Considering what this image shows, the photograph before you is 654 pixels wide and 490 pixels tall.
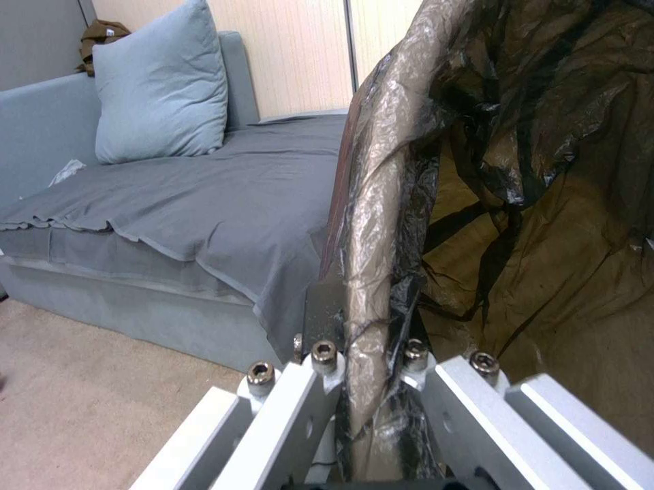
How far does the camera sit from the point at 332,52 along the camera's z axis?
112.6 centimetres

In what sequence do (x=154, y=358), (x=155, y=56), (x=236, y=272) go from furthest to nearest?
(x=155, y=56) > (x=154, y=358) > (x=236, y=272)

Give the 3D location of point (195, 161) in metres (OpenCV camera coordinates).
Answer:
(-0.389, -0.200, 1.010)

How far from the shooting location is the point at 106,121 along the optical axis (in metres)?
1.218

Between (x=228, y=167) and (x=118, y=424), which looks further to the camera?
(x=228, y=167)

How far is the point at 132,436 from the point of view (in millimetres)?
664

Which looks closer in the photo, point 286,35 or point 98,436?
point 98,436

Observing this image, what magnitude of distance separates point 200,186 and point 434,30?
80.8cm

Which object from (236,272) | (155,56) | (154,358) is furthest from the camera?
(155,56)

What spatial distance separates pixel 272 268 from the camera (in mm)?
568

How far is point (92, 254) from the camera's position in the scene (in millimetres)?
773

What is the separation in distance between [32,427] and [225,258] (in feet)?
1.788

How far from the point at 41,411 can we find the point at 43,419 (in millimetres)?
30

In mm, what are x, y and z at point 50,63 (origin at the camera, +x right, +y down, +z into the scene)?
(-1112, -570, 1349)

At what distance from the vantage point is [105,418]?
70.6 cm

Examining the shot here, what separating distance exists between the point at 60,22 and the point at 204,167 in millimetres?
1018

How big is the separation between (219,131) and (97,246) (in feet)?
1.567

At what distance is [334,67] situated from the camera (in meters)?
1.145

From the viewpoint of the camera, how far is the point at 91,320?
1.002 m

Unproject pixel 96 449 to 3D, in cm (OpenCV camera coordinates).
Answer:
(-45.0, 29.6, 65.6)

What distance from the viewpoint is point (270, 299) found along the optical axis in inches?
22.03

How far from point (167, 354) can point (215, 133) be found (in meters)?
0.543

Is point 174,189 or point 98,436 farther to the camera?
point 174,189
